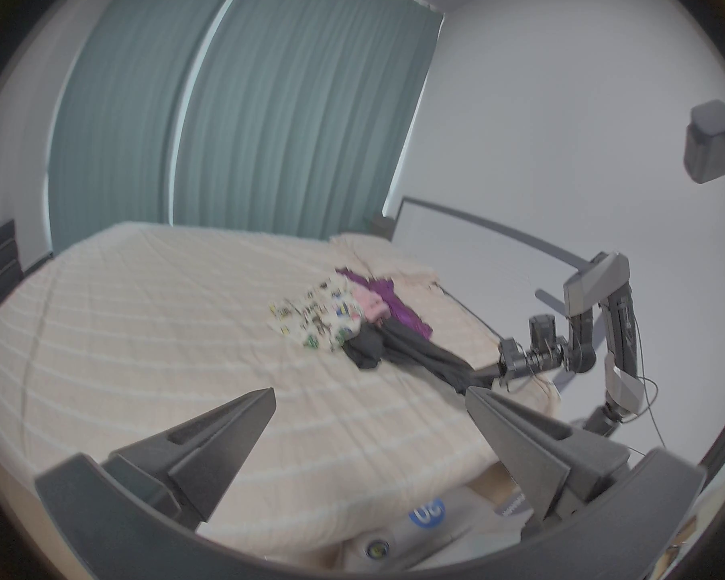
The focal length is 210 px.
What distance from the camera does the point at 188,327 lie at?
0.437 m

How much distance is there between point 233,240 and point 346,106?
1.315 m

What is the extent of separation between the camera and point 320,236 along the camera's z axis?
179.3 cm

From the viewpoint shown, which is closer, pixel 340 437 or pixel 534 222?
pixel 340 437

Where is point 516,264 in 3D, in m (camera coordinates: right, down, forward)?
(0.633, -0.104, 0.726)

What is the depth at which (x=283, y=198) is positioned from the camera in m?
1.514

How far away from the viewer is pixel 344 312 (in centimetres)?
55.1

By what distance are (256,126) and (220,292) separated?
1351 millimetres

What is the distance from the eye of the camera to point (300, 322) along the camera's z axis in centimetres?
55.8

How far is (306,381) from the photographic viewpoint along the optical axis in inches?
16.58

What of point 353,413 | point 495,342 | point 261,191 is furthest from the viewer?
point 261,191

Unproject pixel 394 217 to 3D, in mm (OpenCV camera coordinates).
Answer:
(264, -599, 1647)

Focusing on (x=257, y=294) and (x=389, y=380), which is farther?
(x=257, y=294)

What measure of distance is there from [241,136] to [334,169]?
2.490 feet

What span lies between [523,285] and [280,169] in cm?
170.2

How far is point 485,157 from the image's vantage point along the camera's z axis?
34.20 inches

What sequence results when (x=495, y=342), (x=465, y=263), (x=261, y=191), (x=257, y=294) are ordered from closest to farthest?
(x=257, y=294) < (x=495, y=342) < (x=465, y=263) < (x=261, y=191)

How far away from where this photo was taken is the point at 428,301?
0.967 m

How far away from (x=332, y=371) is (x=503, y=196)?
3.293 feet

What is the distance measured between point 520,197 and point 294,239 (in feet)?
4.152

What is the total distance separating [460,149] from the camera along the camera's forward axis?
1.029 meters

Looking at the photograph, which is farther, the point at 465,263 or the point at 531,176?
the point at 465,263

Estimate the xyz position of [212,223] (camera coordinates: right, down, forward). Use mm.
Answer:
(-1192, -523, 1399)
